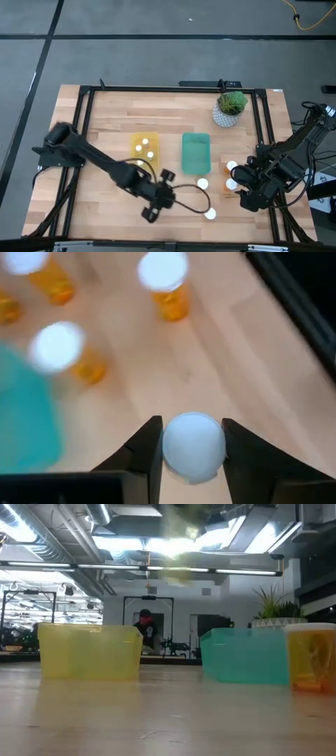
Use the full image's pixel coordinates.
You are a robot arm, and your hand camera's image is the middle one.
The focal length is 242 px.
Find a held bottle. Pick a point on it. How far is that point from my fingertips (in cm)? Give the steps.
Where the fingertips would meet: at (196, 431), depth ≈ 11.0 cm
Held bottle: at (193, 447), depth ≈ 9.4 cm
Ahead = object depth − fingertip depth = 9.4 − 11.0 = -1.6 cm
Right of the fingertips ≈ -0.3 cm
Down from the fingertips ≈ 0.3 cm
Distance = √(ahead² + right² + down²) = √((-1.6)² + (-0.3)² + 0.3²) = 1.7 cm
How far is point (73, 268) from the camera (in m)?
0.324
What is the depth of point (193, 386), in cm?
25.4
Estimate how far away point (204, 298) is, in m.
0.281
